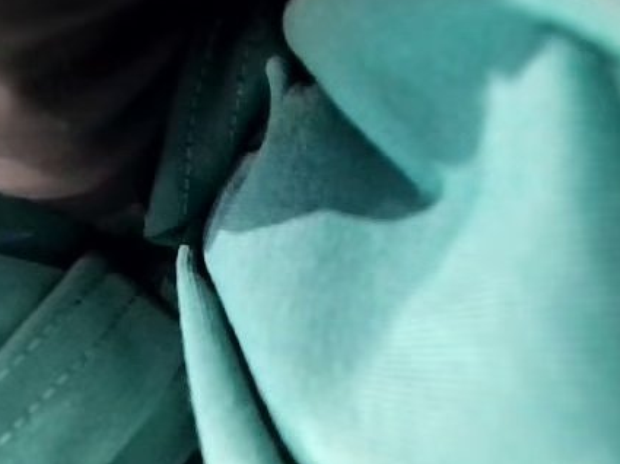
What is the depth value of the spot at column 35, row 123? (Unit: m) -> 0.075 metres
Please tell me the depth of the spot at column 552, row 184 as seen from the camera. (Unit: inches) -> 2.6 inches
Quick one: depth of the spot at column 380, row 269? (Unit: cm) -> 6.7 centimetres
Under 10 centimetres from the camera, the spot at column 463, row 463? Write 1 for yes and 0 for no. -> 1
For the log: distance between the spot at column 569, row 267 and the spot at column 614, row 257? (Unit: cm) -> 0.6 centimetres
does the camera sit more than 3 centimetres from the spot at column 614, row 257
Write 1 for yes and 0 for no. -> 1
